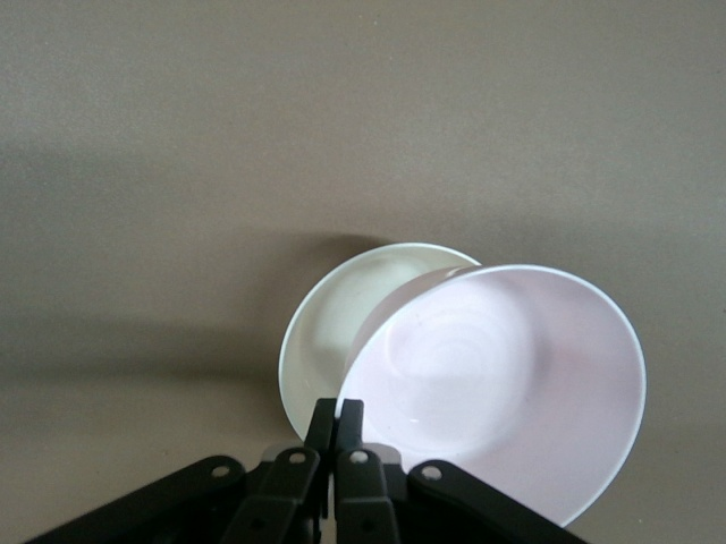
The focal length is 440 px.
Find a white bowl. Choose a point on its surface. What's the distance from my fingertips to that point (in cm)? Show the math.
Where the fingertips would meet: at (338, 442), depth ≈ 16.4 cm
White bowl: at (326, 322), depth ≈ 23.1 cm
Forward = object depth - fingertip depth = 23.1 - 16.4 = 6.7 cm
Right of the fingertips ≈ -1.1 cm
Down from the fingertips ≈ -3.8 cm
Total distance = √(forward² + right² + down²) = √(6.7² + (-1.1)² + (-3.8)²) = 7.8 cm
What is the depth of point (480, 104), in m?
0.23
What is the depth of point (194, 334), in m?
0.22
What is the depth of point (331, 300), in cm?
22.9
